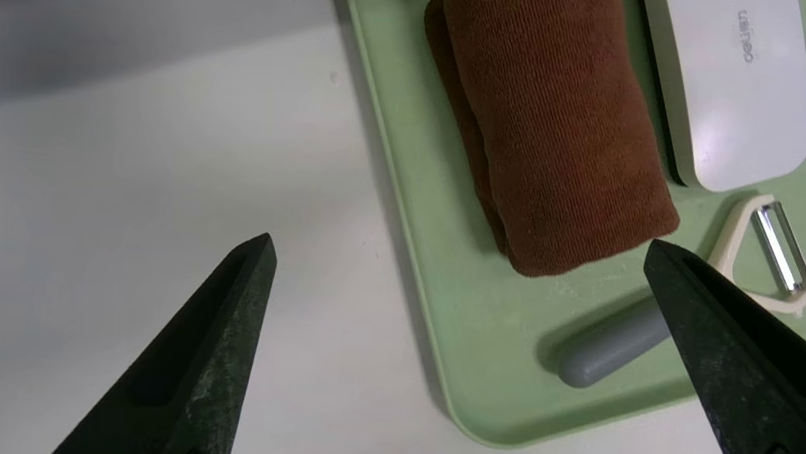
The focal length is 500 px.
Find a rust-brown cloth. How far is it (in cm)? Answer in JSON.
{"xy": [526, 42], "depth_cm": 19.0}
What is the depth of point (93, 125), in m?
0.24
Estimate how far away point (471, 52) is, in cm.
20.3
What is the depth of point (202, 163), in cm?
24.2
